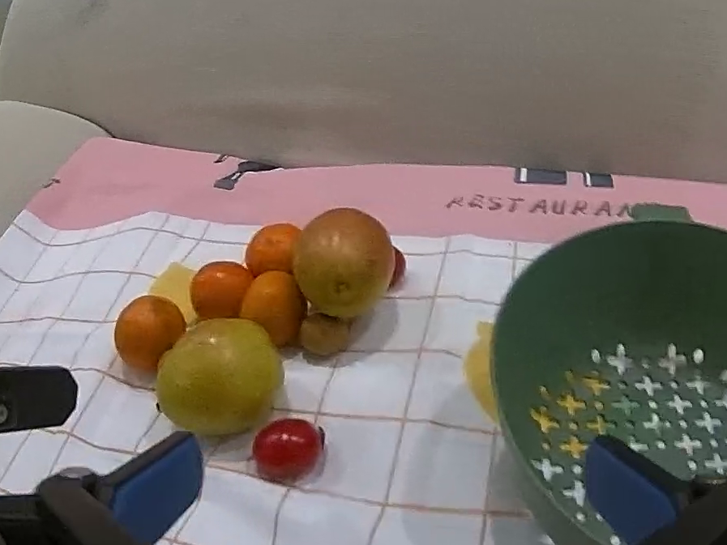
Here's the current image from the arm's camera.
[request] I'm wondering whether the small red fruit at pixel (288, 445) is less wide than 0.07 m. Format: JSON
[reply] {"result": true}
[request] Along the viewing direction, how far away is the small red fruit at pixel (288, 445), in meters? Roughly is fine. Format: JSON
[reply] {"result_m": 0.29}
